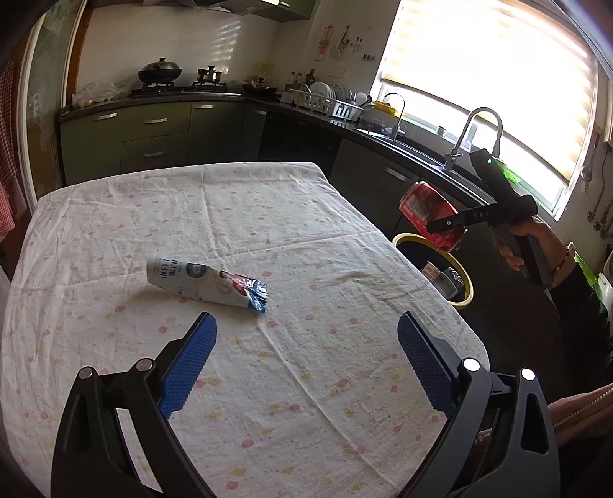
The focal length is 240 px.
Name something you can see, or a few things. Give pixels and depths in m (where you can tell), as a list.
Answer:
- can (428, 215): 0.326 m
- bin (468, 290): 0.444 m
- table (268, 215): 0.362 m
- sink counter (421, 153)

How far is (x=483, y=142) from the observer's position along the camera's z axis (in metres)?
0.951

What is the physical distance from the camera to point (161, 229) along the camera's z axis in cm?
27.2

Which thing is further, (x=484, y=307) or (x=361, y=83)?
(x=361, y=83)

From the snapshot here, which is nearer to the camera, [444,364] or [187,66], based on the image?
[444,364]

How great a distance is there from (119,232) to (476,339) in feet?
1.730

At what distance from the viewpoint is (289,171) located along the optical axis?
0.491 meters

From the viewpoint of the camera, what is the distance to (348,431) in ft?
0.491

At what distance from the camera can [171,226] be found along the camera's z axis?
283 mm

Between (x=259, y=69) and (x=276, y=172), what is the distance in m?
1.939

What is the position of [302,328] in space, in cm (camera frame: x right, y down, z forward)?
(-0.2, 7.4, 22.2)

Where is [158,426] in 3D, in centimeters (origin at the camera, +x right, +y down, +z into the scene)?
(-3.9, 4.6, 4.1)

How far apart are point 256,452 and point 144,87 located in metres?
1.850

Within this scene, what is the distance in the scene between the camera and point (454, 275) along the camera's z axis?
1.543 ft

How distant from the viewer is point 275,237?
0.322m

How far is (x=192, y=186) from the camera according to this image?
368 mm

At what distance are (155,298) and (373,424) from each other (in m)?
0.235
